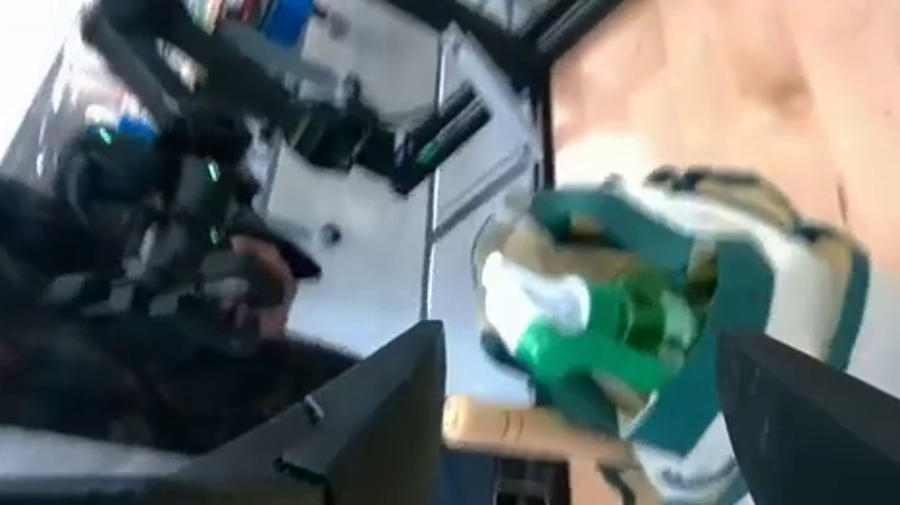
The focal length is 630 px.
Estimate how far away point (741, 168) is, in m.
0.397
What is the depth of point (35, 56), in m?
4.360
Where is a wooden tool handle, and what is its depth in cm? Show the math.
Position in the image: (486, 428)
Edge pixels: (533, 456), (540, 410)
Span in the image = sqrt((540 - 533)^2 + (456 - 410)^2) = 47 px
Actual span: about 1.8 cm
Depth = focal length * actual span / span in the image = 630 * 1.8 / 47 = 24.1 cm
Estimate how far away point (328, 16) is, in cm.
451.5
